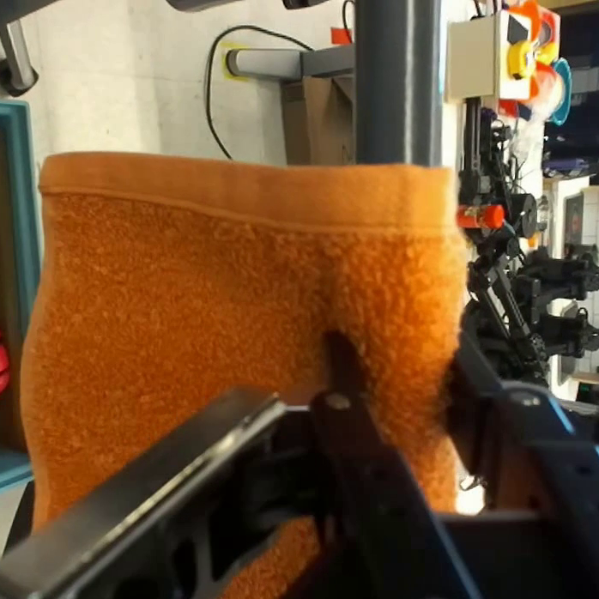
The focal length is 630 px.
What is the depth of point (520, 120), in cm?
107.5
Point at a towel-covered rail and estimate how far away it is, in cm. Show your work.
Position in the image: (397, 86)
Edges: (355, 83), (443, 83)
Span in pixels = 443 - 355 = 88 px
True span: about 2.0 cm
Depth = focal length * true span / span in pixels = 630 * 2.0 / 88 = 14.3 cm
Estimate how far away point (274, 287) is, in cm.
15.7
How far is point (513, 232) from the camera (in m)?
1.07
